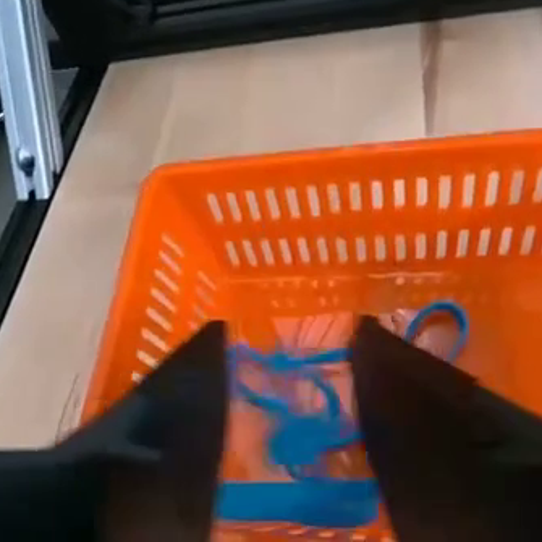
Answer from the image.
What lateral offset separates the orange basket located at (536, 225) from the gripper's fingertips?
1: left by 8.3 cm
2: right by 8.3 cm
Answer: 2: right by 8.3 cm
How far forward, along the gripper's axis, is the orange basket from the tips of the jaws?
1: 4.7 cm
2: 6.7 cm
3: 9.4 cm
Answer: 2: 6.7 cm
What vertical jog, in the gripper's own frame, puts the fingertips in line with the orange basket?
Answer: Up by 0.4 cm.
